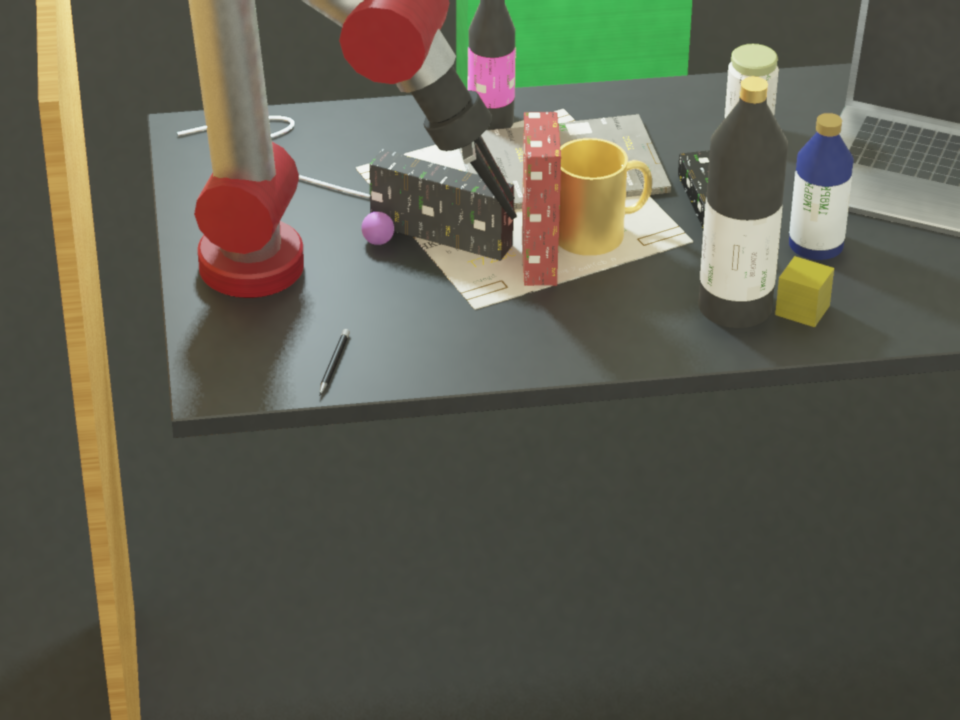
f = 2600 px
Identify whichever of the spot at pixel 100,14 and the bottle near 821,192 lies farther from the camera.
Answer:
spot at pixel 100,14
Tell me the distance between the camera and the pen near 334,360. [metres] Number only.
Answer:
2.99
Which is further into the scene, the spot at pixel 363,598 or the spot at pixel 491,128?
Answer:
spot at pixel 363,598
depth check: the spot at pixel 80,1 beyond the spot at pixel 390,77? Answer yes or no.
Answer:
Yes.
